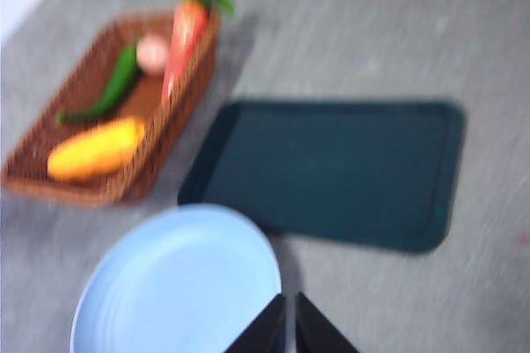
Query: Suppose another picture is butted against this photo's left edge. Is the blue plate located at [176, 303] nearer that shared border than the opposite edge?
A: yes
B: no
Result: A: yes
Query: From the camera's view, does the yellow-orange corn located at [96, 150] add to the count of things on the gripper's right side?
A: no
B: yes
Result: A: no
